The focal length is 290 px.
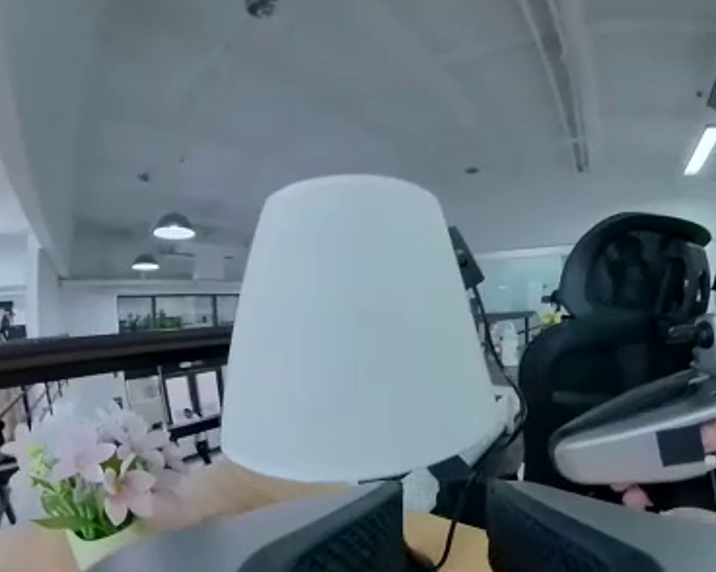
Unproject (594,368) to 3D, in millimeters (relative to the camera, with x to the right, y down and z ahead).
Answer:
(324, 108, 310)

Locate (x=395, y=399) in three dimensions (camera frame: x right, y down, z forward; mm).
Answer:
(18, 59, 146)

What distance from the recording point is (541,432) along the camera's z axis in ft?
1.072

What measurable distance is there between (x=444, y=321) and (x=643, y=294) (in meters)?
0.394

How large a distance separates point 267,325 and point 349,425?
7.3 centimetres

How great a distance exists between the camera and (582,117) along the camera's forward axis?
280.8 centimetres

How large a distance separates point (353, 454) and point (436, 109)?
4.244 metres

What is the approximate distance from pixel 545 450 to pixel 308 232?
0.425 metres

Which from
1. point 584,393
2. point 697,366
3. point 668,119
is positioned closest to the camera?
point 697,366

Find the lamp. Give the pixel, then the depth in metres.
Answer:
[358, 333], 0.159 metres

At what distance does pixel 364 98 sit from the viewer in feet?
11.404

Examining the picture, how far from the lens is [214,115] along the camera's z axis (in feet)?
11.962

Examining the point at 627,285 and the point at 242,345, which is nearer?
the point at 242,345

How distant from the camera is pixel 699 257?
0.247m

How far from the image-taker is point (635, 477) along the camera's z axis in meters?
0.082

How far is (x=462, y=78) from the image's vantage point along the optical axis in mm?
2945

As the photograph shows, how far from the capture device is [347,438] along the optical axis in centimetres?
13.8

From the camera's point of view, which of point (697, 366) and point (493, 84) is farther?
point (493, 84)
